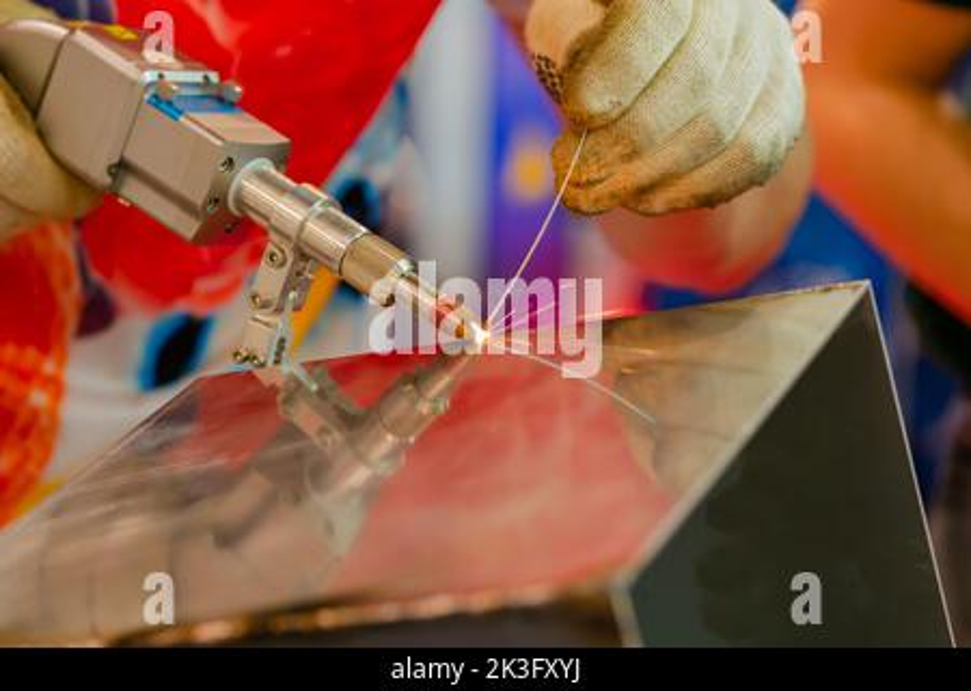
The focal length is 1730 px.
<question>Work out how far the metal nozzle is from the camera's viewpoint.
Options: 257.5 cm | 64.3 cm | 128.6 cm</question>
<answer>64.3 cm</answer>
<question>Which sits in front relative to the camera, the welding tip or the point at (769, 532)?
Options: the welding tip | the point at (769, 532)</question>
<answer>the point at (769, 532)</answer>
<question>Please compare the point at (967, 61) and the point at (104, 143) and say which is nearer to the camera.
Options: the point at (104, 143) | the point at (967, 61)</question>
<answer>the point at (104, 143)</answer>
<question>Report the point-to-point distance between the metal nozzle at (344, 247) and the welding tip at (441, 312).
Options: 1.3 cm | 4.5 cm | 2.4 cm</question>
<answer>4.5 cm</answer>
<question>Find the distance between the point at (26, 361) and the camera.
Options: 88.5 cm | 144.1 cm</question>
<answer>88.5 cm</answer>
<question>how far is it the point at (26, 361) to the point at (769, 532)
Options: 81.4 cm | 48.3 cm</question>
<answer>48.3 cm</answer>
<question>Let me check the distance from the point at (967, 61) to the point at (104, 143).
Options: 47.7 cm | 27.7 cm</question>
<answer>47.7 cm</answer>
